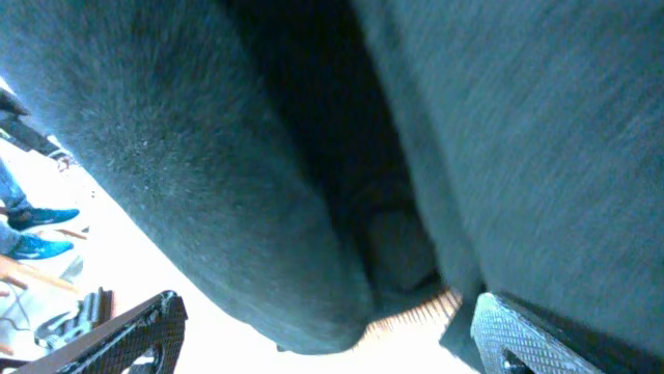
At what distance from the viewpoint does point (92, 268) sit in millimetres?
473

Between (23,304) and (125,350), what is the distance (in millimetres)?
2214

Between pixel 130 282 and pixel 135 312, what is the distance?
41.7 centimetres

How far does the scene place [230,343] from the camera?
0.319 metres

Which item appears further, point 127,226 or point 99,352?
point 127,226

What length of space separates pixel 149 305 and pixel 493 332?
8.5 cm

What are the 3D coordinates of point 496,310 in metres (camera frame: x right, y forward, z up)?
(0.042, 0.084, -0.031)

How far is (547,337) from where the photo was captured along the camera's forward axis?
65 millimetres

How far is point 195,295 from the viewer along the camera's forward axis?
37.1 centimetres

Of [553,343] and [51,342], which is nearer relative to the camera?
[553,343]

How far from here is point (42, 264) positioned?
174.6cm

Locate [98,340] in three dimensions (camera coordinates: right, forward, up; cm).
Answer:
(-4.4, 6.4, -3.0)

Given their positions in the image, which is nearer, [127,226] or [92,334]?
[92,334]

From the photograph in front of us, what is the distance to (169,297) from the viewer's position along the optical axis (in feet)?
0.285

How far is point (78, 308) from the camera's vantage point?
397 mm

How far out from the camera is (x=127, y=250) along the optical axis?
0.464m

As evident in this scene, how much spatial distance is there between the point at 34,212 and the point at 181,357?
207.8 cm
